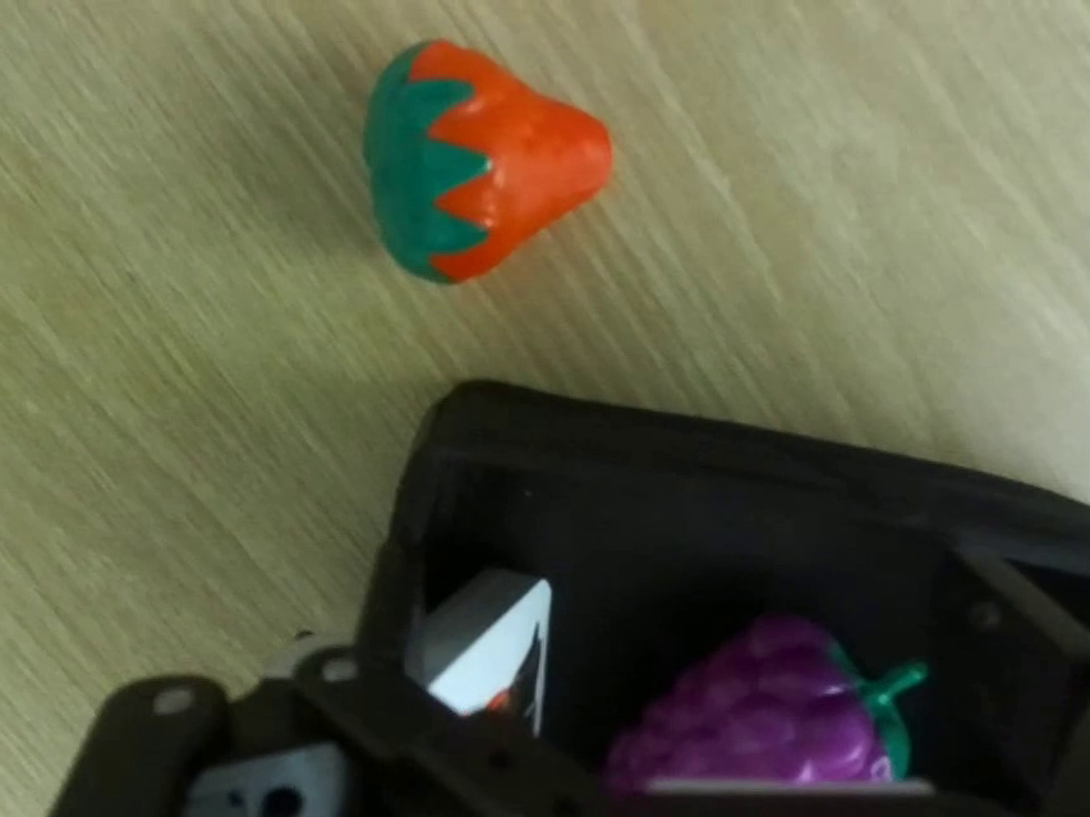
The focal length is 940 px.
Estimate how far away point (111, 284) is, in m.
0.219
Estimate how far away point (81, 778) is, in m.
0.095
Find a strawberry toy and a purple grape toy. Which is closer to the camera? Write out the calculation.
Strawberry toy: at (488, 157), depth ≈ 16.8 cm
Purple grape toy: at (772, 717), depth ≈ 19.6 cm
Depths: 16.8 < 19.6
Closer to the camera: strawberry toy
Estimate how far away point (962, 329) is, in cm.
21.4
